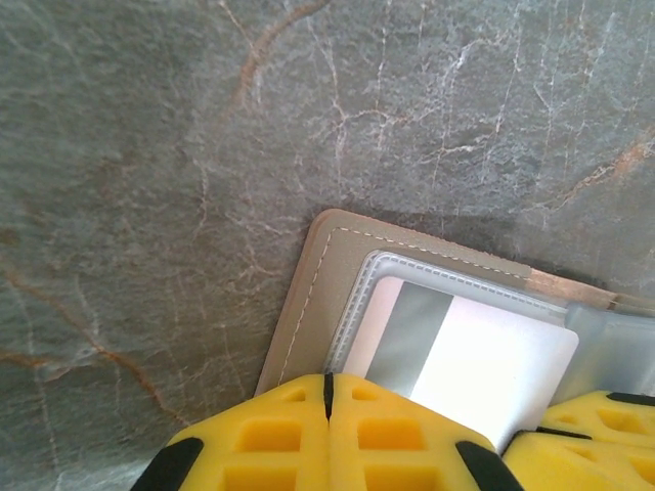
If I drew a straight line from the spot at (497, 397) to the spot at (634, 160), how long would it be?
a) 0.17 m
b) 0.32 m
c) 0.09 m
c
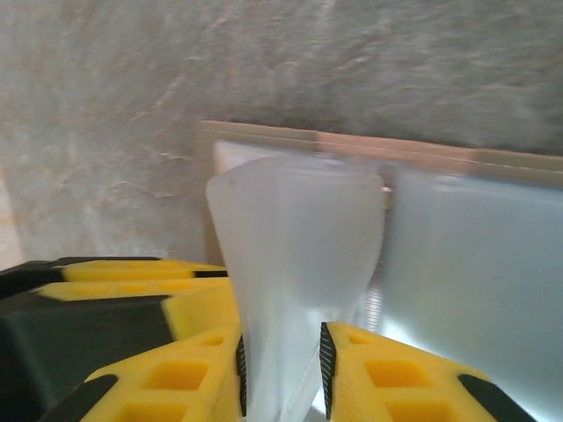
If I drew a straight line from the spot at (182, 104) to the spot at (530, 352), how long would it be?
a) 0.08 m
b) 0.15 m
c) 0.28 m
b
